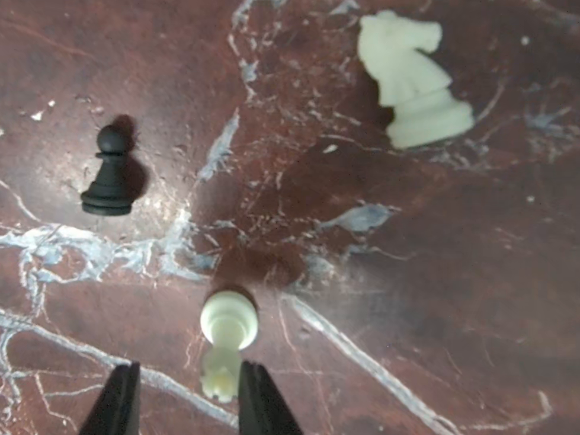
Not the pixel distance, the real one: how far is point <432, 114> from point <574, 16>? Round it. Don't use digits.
four centimetres
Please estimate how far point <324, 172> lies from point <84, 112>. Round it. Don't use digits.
seven centimetres
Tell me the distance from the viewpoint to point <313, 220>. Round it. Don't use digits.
twelve centimetres
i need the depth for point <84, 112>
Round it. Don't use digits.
eleven centimetres
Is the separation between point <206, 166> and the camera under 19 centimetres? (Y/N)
Y
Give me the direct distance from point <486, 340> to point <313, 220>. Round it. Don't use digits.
six centimetres
